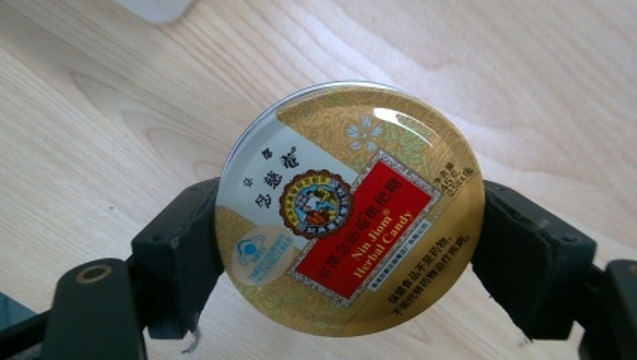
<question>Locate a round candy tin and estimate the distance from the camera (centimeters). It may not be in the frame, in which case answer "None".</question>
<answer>(350, 206), 7.1cm</answer>
